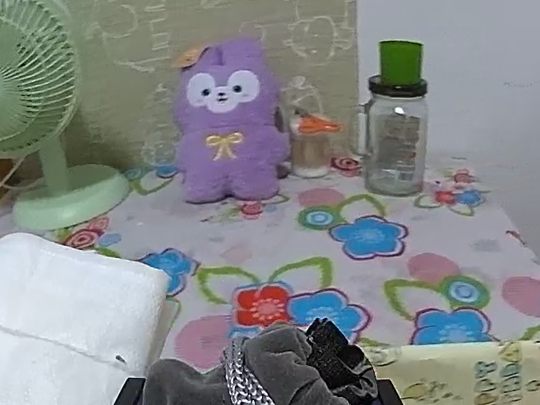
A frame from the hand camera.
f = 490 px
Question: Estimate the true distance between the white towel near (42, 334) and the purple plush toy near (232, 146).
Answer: about 48.1 cm

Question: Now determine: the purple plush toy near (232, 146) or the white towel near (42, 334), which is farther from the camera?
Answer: the purple plush toy

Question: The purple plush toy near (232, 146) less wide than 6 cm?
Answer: no

